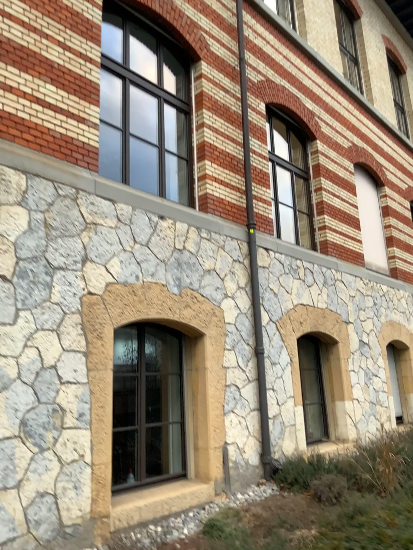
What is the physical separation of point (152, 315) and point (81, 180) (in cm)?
157

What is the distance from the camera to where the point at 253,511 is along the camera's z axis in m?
4.33

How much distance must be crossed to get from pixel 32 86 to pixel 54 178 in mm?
958

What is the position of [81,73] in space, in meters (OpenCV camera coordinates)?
(-1.36, -2.15, 4.98)

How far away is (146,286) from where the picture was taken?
493 centimetres

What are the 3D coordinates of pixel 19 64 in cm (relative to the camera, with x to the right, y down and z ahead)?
(-179, -197, 437)

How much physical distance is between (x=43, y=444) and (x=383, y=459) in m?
3.15

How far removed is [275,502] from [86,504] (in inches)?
74.3

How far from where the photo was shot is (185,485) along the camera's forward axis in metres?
4.92

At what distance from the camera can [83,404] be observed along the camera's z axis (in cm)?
409

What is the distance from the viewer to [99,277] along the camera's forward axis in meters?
4.51

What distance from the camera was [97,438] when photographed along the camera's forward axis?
4098 mm

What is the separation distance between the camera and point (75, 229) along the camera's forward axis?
440 cm

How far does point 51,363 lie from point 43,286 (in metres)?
0.68

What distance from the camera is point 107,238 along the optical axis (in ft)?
15.4

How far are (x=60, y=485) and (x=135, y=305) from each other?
1.79 meters

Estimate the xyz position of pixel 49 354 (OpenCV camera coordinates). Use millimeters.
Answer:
(-1350, 739, 3934)

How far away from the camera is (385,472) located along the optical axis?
4.36m
